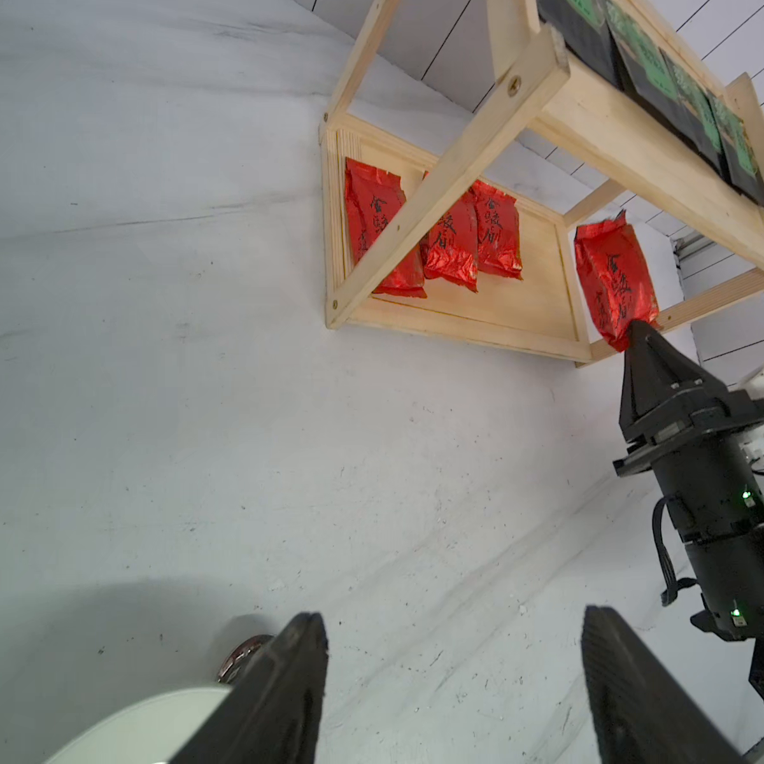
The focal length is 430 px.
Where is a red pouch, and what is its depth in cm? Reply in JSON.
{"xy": [614, 284], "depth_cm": 31.3}
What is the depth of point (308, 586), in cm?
27.0
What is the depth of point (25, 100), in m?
0.250
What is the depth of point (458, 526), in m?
0.349
